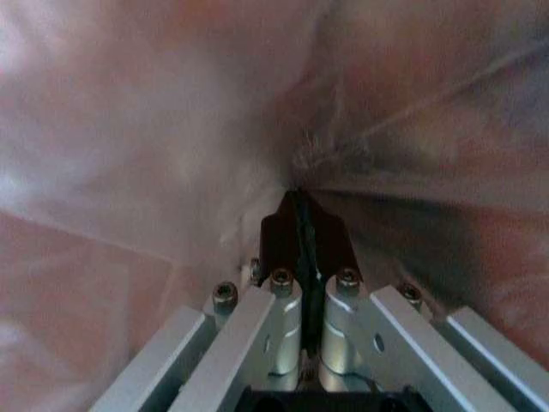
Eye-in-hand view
Input: Less than 20cm from the camera: is that where the point at <316, 223> is?
Output: Yes
Input: how far away is the point at <288, 225> from the camera in this shot
Roughly is fine. Reply in plain English.
Output: It's roughly 12cm from the lens.
Input: Looking at this photo, what's the depth of the point at <305, 214>? Roughly is fine. Reply in plain English.
Output: The camera is 12cm from the point at <305, 214>.
